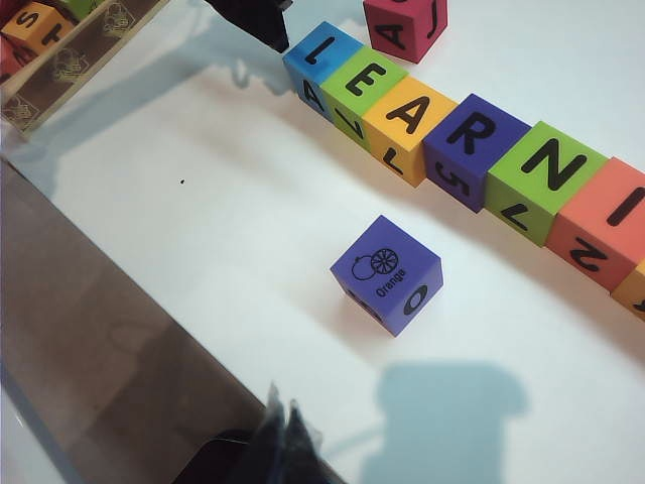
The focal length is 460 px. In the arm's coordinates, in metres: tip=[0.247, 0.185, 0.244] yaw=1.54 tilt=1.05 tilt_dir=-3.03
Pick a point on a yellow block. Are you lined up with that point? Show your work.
Yellow block: pixel (630, 291)
Spot straight below the gripper: (402, 462)
Error right in the image ~ 0.145 m
Error up in the image ~ 0.095 m
Image right, in the arm's axes = (cos(yaw), sin(yaw)) = (cos(1.54), sin(1.54)) = (0.031, 1.000)
Image up, in the arm's axes = (-sin(yaw), cos(yaw)) = (-1.000, 0.031)
Move = error right * image right + error up * image up = 0.145 * (0.031, 1.000) + 0.095 * (-1.000, 0.031) = (-0.091, 0.148) m
Target = tip + move = (0.247, 0.185) + (-0.091, 0.148) = (0.156, 0.333) m
Length of the move = sqrt((-0.091)**2 + 0.148**2) = 0.174 m
Lined up (within 0.02 m)? 0.174 >= 0.02, so no
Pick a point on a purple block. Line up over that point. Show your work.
Purple block: pixel (388, 272)
Spot straight below the gripper: (402, 462)
Error right in the image ~ 0.003 m
Error up in the image ~ 0.107 m
Image right, in the arm's axes = (cos(yaw), sin(yaw)) = (cos(1.54), sin(1.54)) = (0.031, 1.000)
Image up, in the arm's axes = (-sin(yaw), cos(yaw)) = (-1.000, 0.031)
Move = error right * image right + error up * image up = 0.003 * (0.031, 1.000) + 0.107 * (-1.000, 0.031) = (-0.107, 0.006) m
Target = tip + move = (0.247, 0.185) + (-0.107, 0.006) = (0.140, 0.191) m
Length of the move = sqrt((-0.107)**2 + 0.006**2) = 0.107 m
Lined up to begin with (within 0.02 m)? 0.107 >= 0.02, so no
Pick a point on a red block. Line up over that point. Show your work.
Red block: pixel (404, 27)
Spot straight below the gripper: (402, 462)
Error right in the image ~ 0.025 m
Error up in the image ~ 0.329 m
Image right, in the arm's axes = (cos(yaw), sin(yaw)) = (cos(1.54), sin(1.54)) = (0.031, 1.000)
Image up, in the arm's axes = (-sin(yaw), cos(yaw)) = (-1.000, 0.031)
Move = error right * image right + error up * image up = 0.025 * (0.031, 1.000) + 0.329 * (-1.000, 0.031) = (-0.328, 0.035) m
Target = tip + move = (0.247, 0.185) + (-0.328, 0.035) = (-0.081, 0.220) m
Length of the move = sqrt((-0.328)**2 + 0.035**2) = 0.330 m
Lined up to begin with (within 0.02 m)? 0.330 >= 0.02, so no
